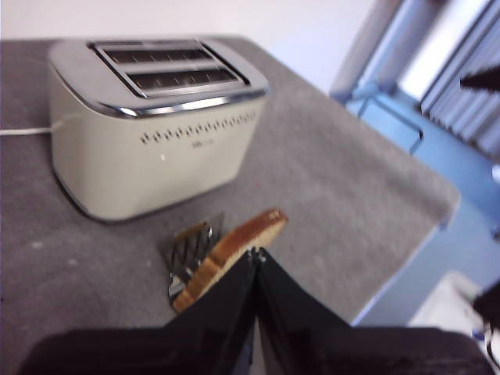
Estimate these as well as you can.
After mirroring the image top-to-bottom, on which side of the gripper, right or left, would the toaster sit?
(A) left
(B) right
A
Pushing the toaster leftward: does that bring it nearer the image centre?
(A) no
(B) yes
A
